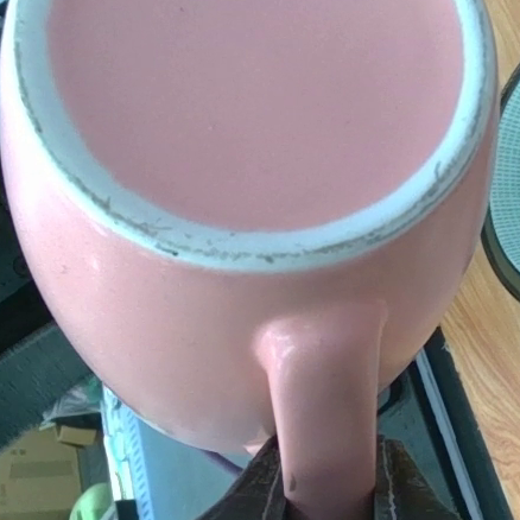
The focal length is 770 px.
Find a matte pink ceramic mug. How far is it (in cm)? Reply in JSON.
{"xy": [248, 111], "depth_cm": 9.9}
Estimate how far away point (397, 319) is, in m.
0.111
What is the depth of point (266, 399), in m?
0.114
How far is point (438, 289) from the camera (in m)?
0.115
